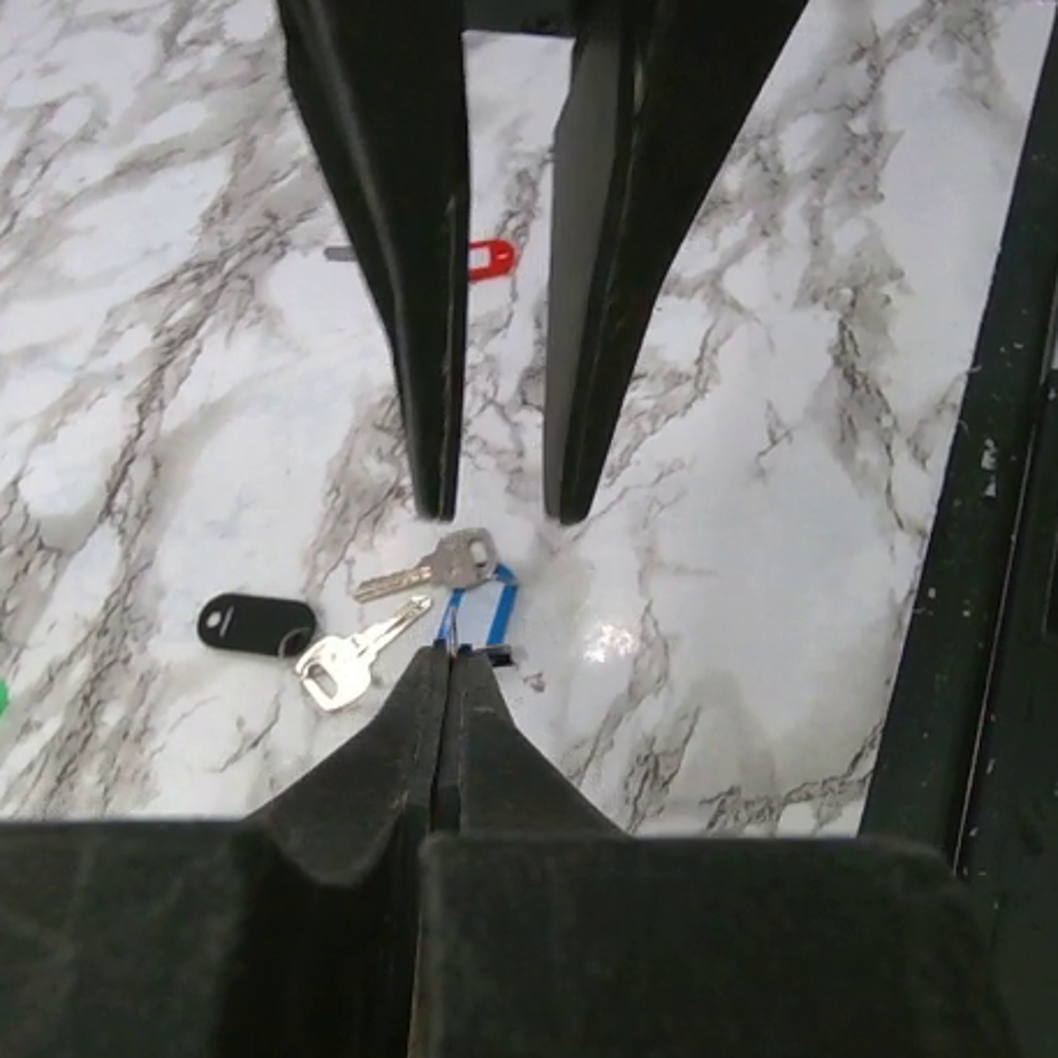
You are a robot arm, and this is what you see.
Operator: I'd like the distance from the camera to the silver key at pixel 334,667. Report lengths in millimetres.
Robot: Approx. 316 millimeters.
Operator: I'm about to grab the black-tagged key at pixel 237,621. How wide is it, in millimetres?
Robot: Approx. 20 millimeters.
